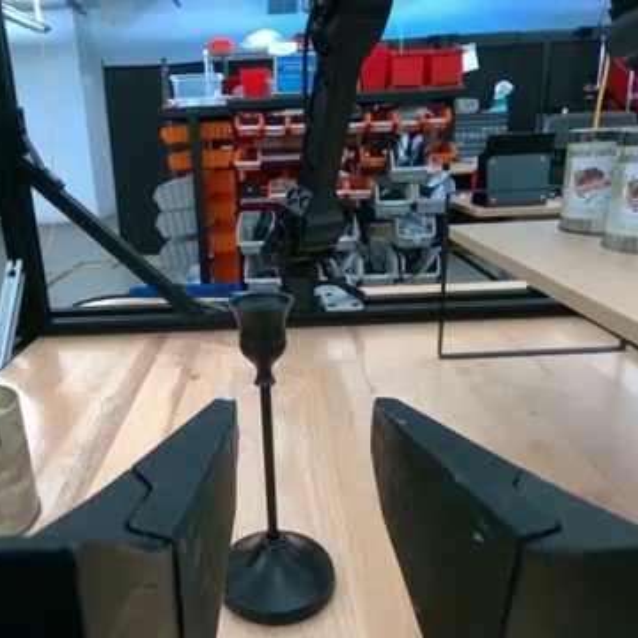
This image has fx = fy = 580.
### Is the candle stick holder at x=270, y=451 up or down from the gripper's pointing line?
down

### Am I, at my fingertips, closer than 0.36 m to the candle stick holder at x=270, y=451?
yep

